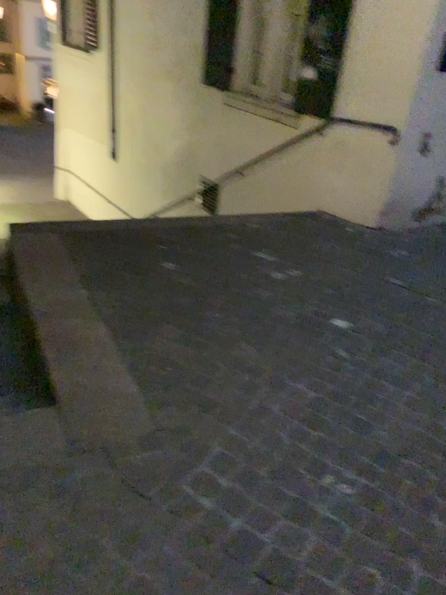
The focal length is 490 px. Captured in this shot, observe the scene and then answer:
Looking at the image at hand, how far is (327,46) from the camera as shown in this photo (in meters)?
4.43

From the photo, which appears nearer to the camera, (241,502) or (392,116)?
(241,502)

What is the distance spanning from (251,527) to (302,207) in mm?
3880

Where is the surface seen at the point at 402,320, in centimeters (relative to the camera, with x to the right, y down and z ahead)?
(105, 17, 286)

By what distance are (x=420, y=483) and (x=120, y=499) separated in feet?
3.48

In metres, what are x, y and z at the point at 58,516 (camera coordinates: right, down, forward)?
(-0.50, 0.69, 1.49)

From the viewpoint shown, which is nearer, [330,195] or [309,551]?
[309,551]

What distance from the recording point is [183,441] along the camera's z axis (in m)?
1.82

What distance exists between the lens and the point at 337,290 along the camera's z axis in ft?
10.3

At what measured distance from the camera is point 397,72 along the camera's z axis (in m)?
3.94

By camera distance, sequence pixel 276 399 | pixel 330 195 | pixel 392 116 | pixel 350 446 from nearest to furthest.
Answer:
pixel 350 446, pixel 276 399, pixel 392 116, pixel 330 195

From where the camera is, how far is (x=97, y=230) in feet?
12.5

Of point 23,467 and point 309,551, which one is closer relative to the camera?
point 309,551

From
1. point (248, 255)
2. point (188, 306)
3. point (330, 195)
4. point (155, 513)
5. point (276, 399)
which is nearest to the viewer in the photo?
point (155, 513)

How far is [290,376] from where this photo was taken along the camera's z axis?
2260 mm

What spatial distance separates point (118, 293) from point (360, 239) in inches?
87.2

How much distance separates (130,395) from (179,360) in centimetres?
33

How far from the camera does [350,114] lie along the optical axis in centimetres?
431

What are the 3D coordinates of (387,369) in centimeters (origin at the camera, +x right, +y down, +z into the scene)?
(81, 38, 239)

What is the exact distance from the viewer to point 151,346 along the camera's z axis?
238 cm

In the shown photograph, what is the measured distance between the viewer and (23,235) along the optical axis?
3.55 m

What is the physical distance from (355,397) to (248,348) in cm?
56

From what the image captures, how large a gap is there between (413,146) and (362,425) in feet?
10.3
